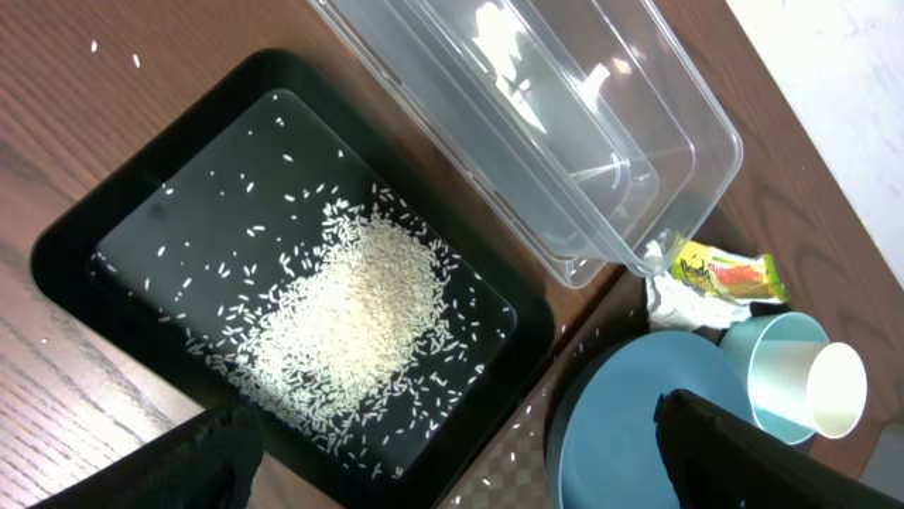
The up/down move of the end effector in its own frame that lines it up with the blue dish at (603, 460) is 257 millimeters down.
